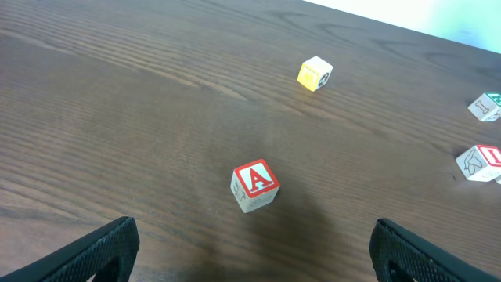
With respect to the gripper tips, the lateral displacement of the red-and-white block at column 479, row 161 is 25.3 centimetres right.
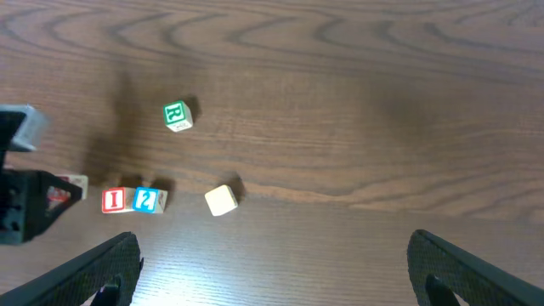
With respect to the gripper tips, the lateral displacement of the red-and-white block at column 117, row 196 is 19.7 centimetres left.
